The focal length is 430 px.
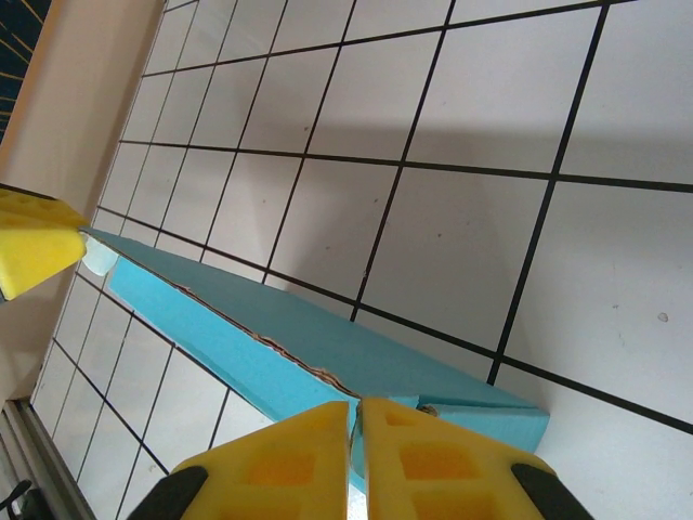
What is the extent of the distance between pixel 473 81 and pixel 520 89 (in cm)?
3.3

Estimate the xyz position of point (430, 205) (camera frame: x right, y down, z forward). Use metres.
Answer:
(0.053, -0.037, 0.270)

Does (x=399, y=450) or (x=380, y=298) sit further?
(x=380, y=298)

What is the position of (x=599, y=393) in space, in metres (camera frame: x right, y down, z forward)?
(0.115, 0.059, 0.193)

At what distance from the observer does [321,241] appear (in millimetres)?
323

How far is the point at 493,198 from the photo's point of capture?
0.246 meters

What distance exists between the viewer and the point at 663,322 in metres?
0.184

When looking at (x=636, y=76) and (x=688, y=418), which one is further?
(x=636, y=76)

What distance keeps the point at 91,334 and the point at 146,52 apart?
420mm

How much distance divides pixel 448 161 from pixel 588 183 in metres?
0.083

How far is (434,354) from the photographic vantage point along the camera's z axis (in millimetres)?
247

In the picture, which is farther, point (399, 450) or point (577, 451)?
point (577, 451)

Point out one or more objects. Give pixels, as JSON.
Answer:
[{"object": "paper box", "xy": [303, 341]}]

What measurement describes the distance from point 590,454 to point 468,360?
0.228 feet

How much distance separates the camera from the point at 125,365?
1.532 ft

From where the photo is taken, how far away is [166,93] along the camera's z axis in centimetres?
55.4

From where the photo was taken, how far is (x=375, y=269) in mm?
286

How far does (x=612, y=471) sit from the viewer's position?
184 millimetres
